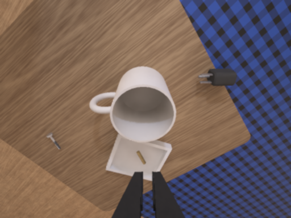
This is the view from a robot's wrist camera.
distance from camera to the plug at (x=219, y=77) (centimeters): 26.2
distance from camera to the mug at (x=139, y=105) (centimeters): 31.4
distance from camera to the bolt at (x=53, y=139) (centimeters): 34.1
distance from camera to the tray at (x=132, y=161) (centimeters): 37.9
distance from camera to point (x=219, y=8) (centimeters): 25.2
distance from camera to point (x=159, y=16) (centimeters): 25.2
